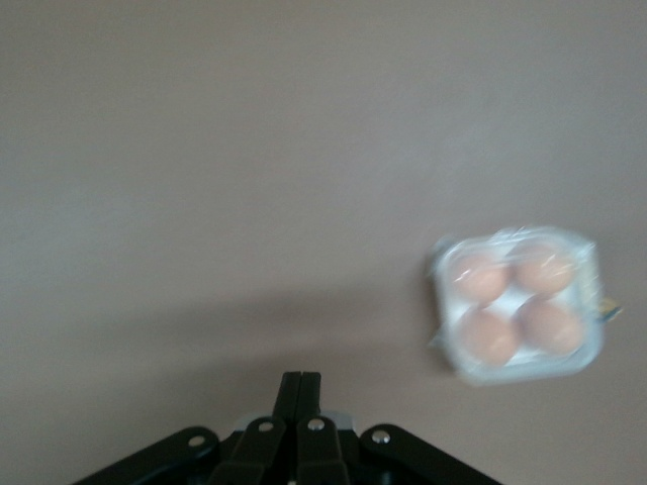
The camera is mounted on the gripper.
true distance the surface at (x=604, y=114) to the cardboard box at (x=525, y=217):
Not in frame.
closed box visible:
Yes.
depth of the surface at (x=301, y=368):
33.5 centimeters.
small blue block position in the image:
Small blue block not visible.
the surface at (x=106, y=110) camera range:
33.5 centimeters.
